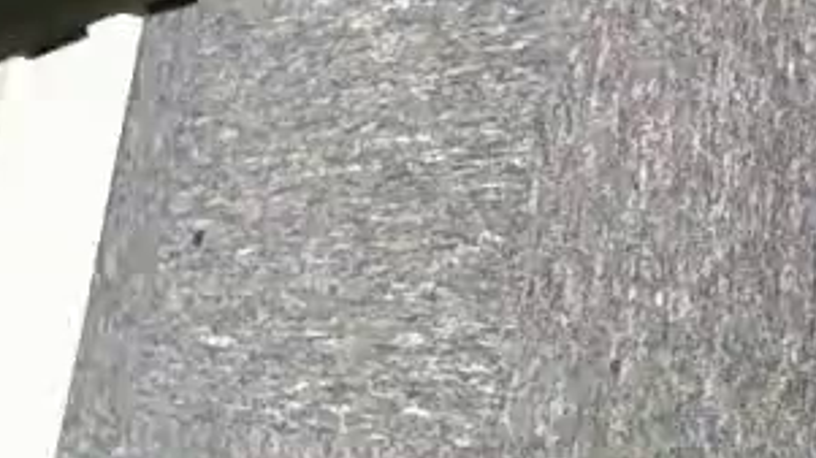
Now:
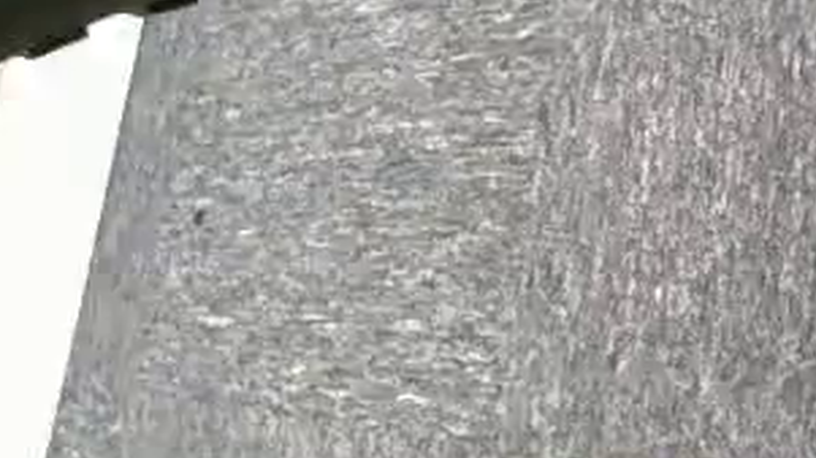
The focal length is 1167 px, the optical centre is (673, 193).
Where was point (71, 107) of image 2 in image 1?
[69, 132]
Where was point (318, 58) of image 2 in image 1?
[314, 75]
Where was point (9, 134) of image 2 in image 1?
[8, 157]
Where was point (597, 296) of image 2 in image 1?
[599, 303]
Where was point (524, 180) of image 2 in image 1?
[522, 190]
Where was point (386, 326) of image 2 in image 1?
[388, 340]
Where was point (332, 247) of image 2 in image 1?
[332, 264]
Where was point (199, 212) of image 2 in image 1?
[198, 233]
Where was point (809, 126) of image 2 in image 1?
[805, 126]
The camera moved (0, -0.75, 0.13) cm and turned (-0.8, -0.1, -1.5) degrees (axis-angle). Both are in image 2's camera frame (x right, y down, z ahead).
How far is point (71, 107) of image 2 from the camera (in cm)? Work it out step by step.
Same point in image 1: (69, 132)
Lens distortion: small
Corrected for the turn = (69, 132) rotated by (0.8, 0.1, 1.5) degrees = (73, 100)
Parallax in y = 100 − 107 = -7 px, too small to triangulate
Depth ≈ 110.4 cm
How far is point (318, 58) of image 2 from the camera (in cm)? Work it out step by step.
Same point in image 1: (314, 75)
Lens distortion: small
Corrected for the turn = (314, 75) rotated by (0.8, 0.1, 1.5) degrees = (319, 49)
Parallax in y = 49 − 58 = -9 px, too small to triangulate
Depth ≈ 99.5 cm
